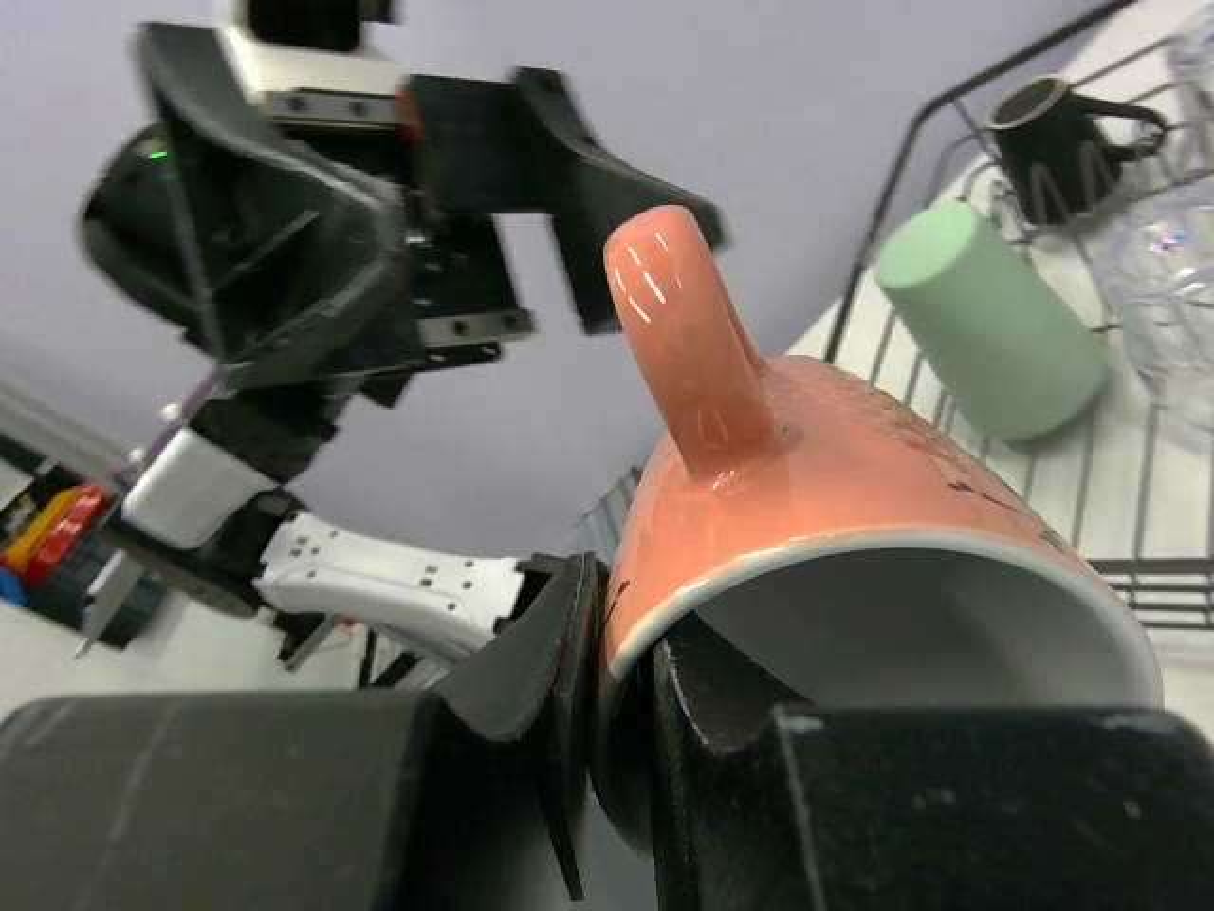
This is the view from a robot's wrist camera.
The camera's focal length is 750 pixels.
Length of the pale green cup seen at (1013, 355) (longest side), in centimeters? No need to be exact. 15 cm
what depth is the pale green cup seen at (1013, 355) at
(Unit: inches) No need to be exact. 16 in
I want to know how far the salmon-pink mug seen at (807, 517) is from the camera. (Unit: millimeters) 97 mm
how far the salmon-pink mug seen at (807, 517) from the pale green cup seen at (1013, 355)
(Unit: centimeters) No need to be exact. 37 cm
